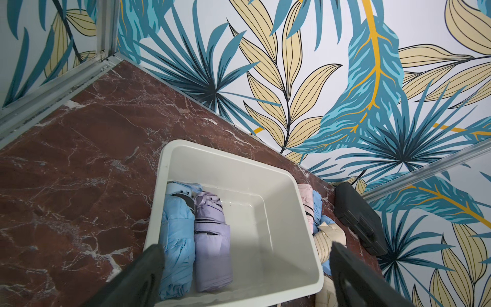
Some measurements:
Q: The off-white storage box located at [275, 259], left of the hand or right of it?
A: Right, as far as I can tell.
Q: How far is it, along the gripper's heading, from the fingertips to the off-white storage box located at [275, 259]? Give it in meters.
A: Still 0.177 m.
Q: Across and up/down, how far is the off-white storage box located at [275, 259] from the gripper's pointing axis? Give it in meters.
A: It's 0.067 m to the right and 0.281 m down in the gripper's frame.
